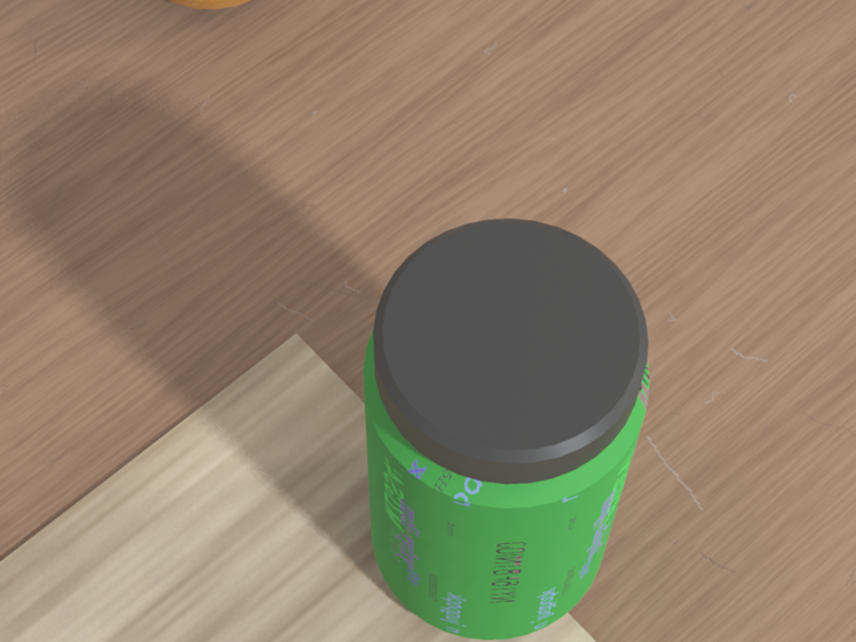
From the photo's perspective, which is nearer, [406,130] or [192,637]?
[192,637]

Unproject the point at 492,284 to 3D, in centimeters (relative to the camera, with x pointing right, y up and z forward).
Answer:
(1.4, 0.8, 35.8)

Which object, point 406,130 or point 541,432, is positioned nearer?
point 541,432

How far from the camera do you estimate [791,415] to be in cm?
47.7

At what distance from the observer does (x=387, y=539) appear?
16.31 inches

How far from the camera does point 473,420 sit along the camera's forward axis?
344 mm

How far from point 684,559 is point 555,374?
12.8 cm

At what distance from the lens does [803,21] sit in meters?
0.541

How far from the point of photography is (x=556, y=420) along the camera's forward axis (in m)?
0.344

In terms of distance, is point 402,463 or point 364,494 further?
point 364,494

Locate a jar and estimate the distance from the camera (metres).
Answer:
(500, 423), 0.344 metres

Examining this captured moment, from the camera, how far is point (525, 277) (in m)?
0.359

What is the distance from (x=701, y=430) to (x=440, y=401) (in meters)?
0.149

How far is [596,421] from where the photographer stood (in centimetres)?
34.4

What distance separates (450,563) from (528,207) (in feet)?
0.486

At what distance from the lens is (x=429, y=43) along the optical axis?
0.536 m

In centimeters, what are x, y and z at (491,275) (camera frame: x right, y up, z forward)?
(1.3, 0.9, 35.9)

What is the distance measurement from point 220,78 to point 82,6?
0.174 feet
